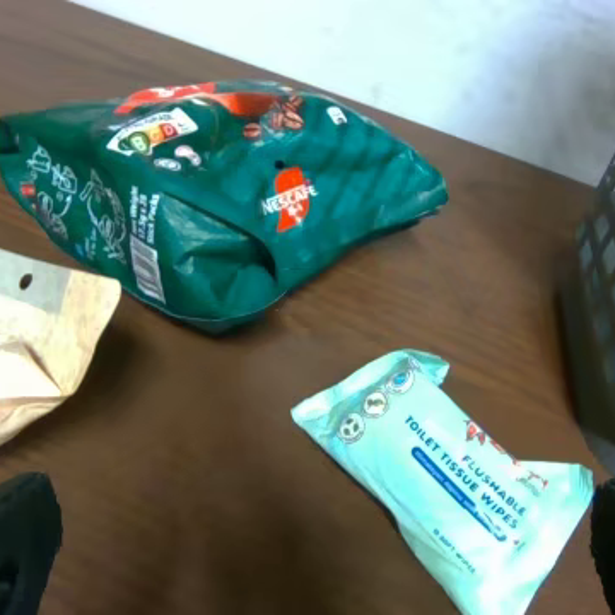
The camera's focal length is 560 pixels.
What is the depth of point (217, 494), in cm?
24.0
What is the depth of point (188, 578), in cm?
21.3
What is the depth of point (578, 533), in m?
0.28
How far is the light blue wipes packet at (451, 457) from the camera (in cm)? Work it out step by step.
True size ≈ 11.5 cm
Edges: (369, 363), (549, 569)
Size in pixels = √((549 − 369)² + (569 − 363)²) = 274 px
Depth = focal length × true size ÷ size in pixels = 560 × 11.5 ÷ 274 = 23.5 cm
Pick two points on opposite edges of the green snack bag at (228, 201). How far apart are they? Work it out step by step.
True size ≈ 22.9 cm
Edges: (49, 235), (429, 164)
Size in pixels = √((429 − 49)² + (235 − 164)²) = 387 px
